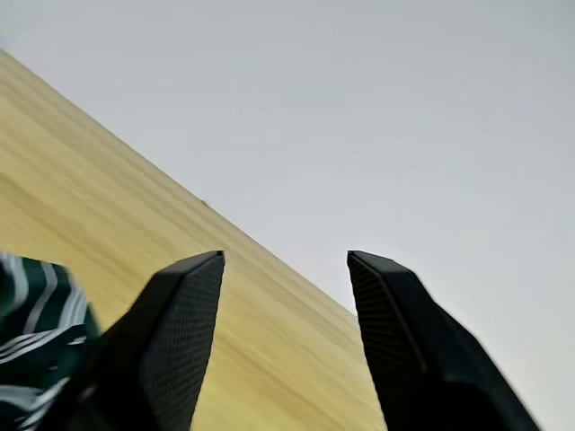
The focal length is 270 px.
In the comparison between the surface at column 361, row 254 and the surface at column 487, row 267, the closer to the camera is the surface at column 361, row 254.
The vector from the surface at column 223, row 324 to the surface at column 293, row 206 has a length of 47.4 cm.
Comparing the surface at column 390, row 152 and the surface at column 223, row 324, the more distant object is the surface at column 390, row 152.
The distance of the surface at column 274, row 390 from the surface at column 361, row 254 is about 23.2 cm.
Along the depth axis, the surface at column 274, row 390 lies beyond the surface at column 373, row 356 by 19.0 cm.
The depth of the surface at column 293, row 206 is 73.9 cm.
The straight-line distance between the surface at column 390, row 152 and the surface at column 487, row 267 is 38.6 cm.
